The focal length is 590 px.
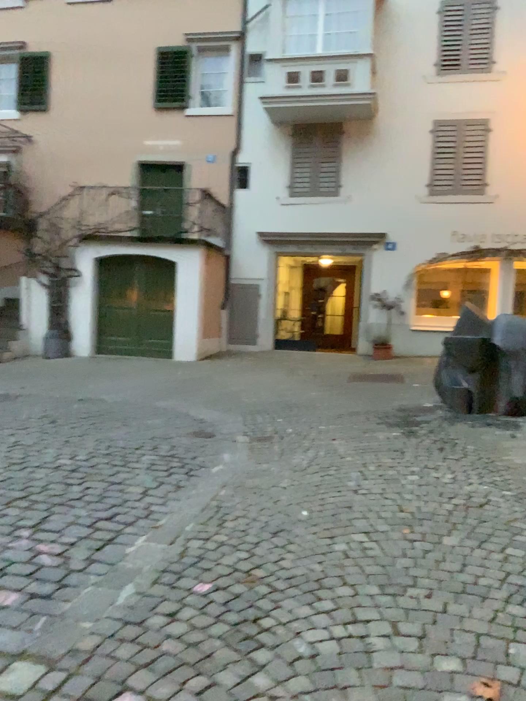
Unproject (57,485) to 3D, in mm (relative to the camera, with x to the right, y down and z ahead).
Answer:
(-1388, 964, 3977)

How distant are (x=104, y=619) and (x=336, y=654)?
0.95 m

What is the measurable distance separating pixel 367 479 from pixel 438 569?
1.45 meters

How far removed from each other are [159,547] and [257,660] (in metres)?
1.10

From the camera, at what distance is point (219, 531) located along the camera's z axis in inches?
130

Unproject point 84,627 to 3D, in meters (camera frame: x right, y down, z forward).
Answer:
(-0.70, 1.13, 2.32)

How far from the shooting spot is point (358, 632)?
89.8 inches

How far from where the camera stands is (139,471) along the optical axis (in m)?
4.40

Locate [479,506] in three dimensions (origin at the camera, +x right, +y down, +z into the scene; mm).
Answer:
(1381, 1041, 3719)

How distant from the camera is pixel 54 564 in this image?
2852 mm

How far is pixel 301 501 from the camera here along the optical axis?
383 centimetres

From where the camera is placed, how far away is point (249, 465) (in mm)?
4652

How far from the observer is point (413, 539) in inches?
126

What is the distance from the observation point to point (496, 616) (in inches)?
95.4

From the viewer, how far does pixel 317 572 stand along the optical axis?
9.23 ft
